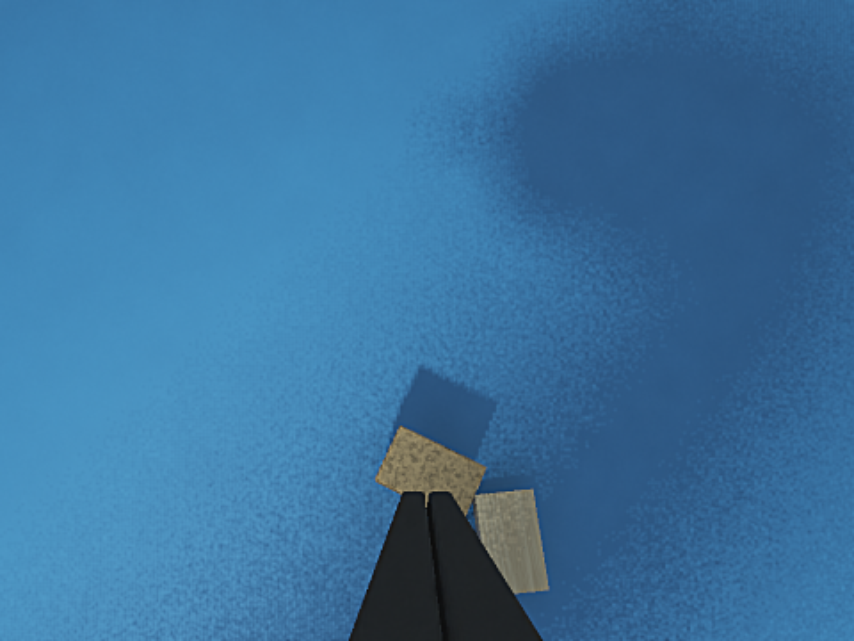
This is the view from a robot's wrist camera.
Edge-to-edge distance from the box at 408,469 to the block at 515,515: 0.6cm
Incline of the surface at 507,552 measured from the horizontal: 0°
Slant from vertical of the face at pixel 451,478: 90°
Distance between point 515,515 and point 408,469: 8.0cm
